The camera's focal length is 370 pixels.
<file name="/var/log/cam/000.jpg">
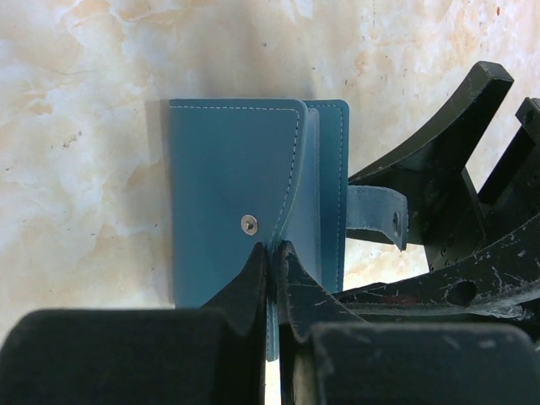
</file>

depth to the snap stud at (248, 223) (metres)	0.148
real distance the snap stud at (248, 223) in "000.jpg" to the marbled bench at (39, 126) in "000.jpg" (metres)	0.090
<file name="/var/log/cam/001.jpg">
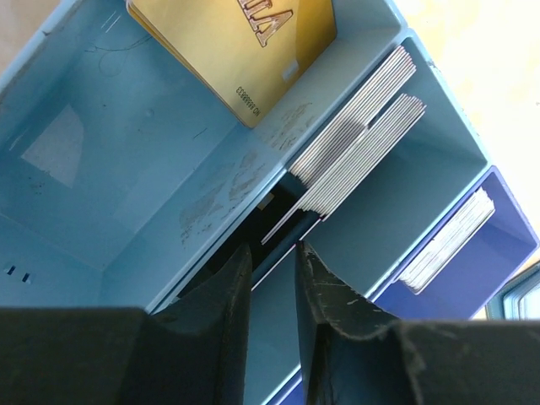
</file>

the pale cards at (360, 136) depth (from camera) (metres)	0.119
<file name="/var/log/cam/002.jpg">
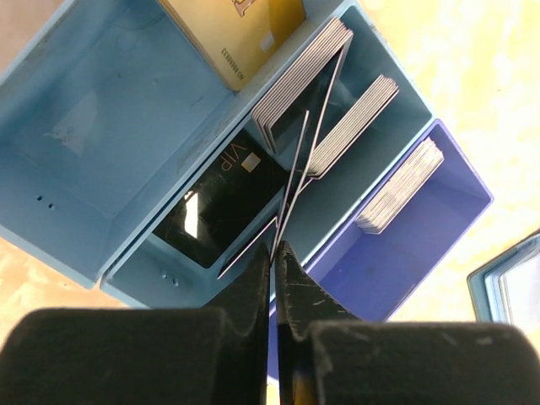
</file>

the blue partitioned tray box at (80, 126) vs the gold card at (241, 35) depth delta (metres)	0.033
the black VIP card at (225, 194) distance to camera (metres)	0.238
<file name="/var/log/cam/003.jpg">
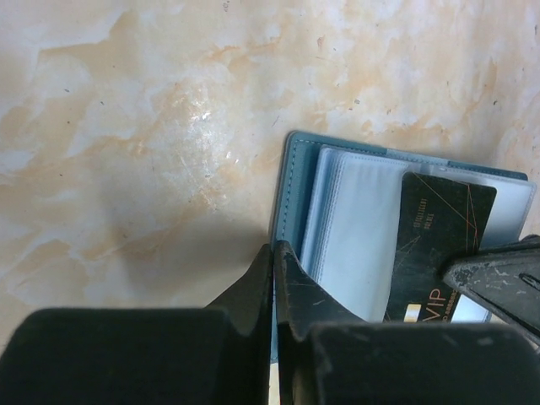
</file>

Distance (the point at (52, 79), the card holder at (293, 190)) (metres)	0.092
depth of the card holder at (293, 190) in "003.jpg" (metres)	0.152
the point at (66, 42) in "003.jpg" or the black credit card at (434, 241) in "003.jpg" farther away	black credit card at (434, 241) in "003.jpg"
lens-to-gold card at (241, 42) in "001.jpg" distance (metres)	0.114
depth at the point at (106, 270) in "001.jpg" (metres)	0.186
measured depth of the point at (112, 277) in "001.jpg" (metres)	0.172
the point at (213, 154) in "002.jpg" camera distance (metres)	0.158
